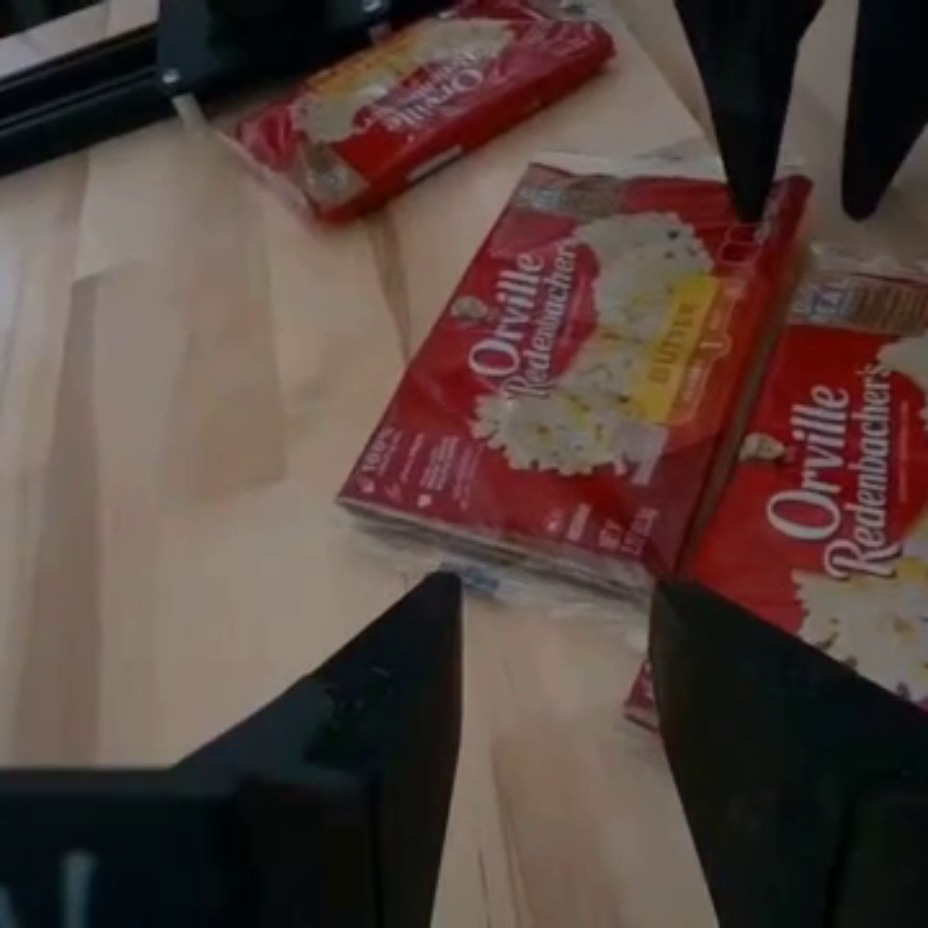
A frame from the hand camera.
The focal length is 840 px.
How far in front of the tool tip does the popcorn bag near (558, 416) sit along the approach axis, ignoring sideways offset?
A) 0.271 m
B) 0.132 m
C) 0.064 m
B
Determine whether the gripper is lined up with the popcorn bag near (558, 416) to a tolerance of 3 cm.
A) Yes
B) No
A
